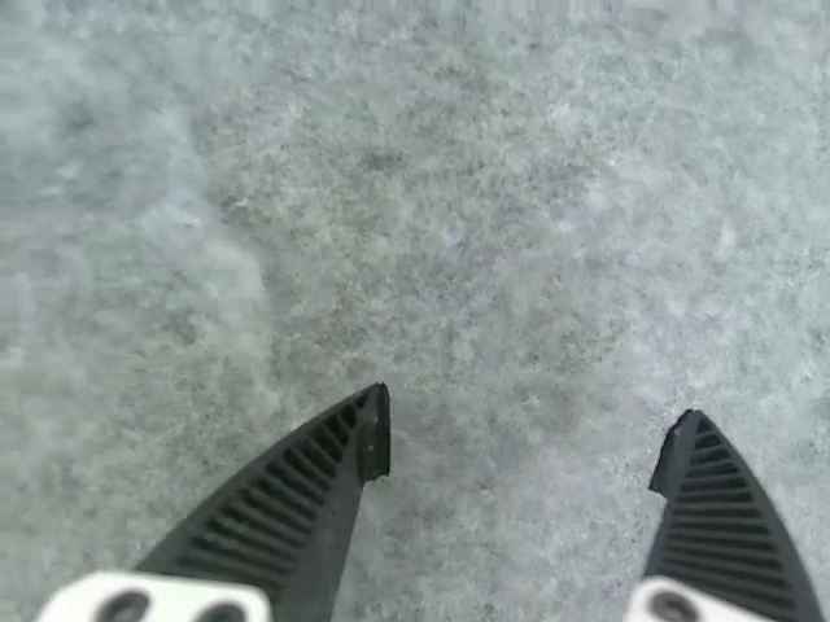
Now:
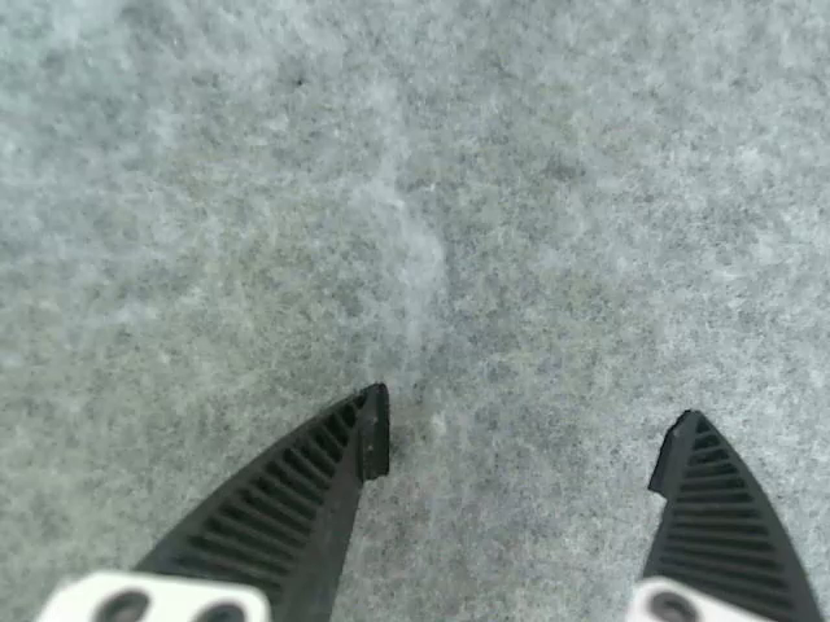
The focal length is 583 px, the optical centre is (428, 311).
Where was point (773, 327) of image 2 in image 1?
[620, 268]
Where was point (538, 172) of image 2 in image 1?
[354, 167]
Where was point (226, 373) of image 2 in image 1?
[63, 428]
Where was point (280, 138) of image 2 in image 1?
[75, 183]
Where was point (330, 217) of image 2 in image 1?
[143, 250]
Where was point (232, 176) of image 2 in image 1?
[31, 231]
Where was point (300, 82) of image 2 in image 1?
[85, 125]
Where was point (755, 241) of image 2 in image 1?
[585, 192]
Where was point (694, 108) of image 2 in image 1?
[497, 78]
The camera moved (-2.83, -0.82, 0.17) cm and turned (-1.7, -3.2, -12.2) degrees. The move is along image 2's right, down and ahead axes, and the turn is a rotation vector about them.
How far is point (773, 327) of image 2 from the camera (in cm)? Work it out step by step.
In image 1: (620, 268)
Lens distortion: small
Corrected for the turn = (620, 268) rotated by (1.7, 3.2, 12.2) degrees = (664, 296)
Disparity in x = 664 − 773 = -109 px
Pixels from centre = 664 − 428 = 236 px
Depth = (focal length × move right − pixels from centre × move ahead) / disparity = (583 × (-2.83) − 236 × 0.17) / (-109) = (-1649.89 − 40.12) / (-109) = -1690.01 / (-109) = 15.5 cm
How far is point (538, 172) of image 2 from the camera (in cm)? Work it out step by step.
In image 1: (354, 167)
Lens distortion: small
Corrected for the turn = (354, 167) rotated by (1.7, 3.2, 12.2) degrees = (420, 140)
Disparity in x = 420 − 538 = -118 px
Pixels from centre = 420 − 428 = -8 px
Depth = (focal length × move right − pixels from centre × move ahead) / disparity = (583 × (-2.83) − (-8) × 0.17) / (-118) = (-1649.89 − (-1.36)) / (-118) = -1648.53 / (-118) = 14.0 cm
